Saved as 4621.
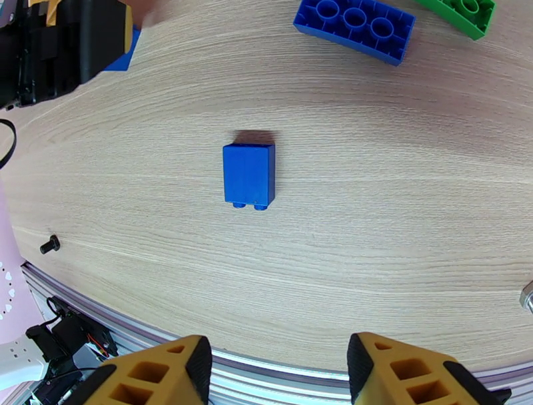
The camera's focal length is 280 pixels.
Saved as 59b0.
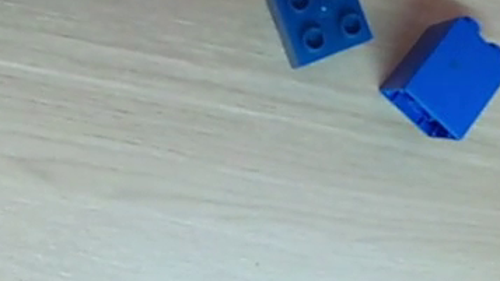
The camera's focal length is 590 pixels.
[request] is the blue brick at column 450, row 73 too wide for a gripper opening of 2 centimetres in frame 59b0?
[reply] yes
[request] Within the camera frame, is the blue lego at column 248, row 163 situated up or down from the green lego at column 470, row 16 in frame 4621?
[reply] down
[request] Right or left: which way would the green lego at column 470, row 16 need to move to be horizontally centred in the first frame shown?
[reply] left
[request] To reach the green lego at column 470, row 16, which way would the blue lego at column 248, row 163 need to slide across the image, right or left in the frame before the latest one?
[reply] right
